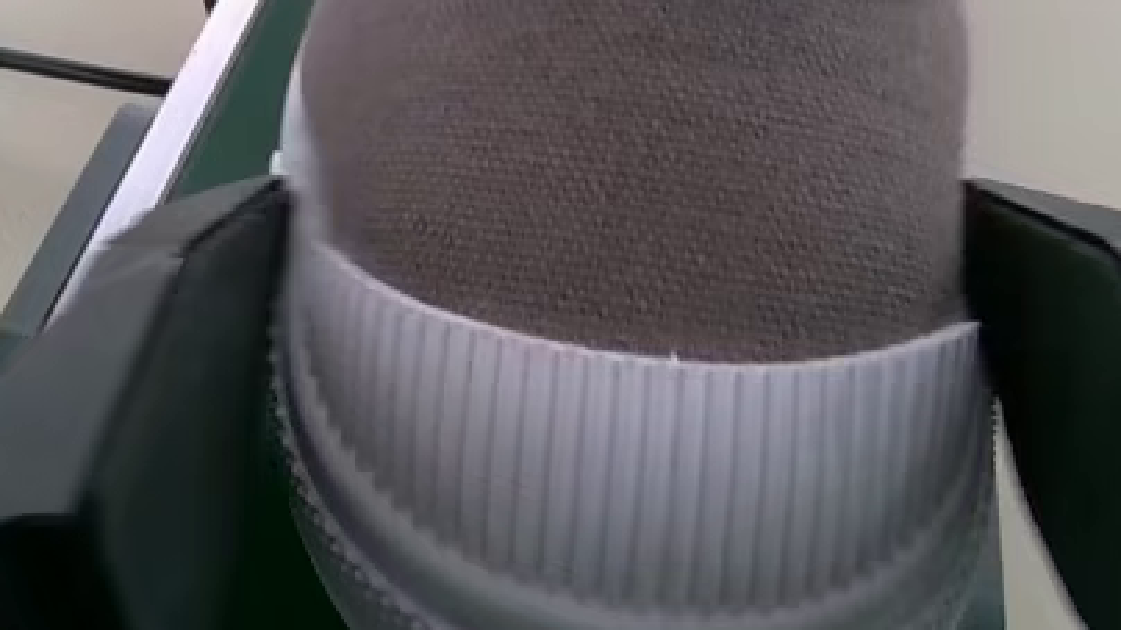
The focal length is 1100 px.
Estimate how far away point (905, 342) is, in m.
0.083
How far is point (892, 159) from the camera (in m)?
0.086
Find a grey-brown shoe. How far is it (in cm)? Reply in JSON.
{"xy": [639, 92], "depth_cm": 8.2}
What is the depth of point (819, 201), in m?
0.082
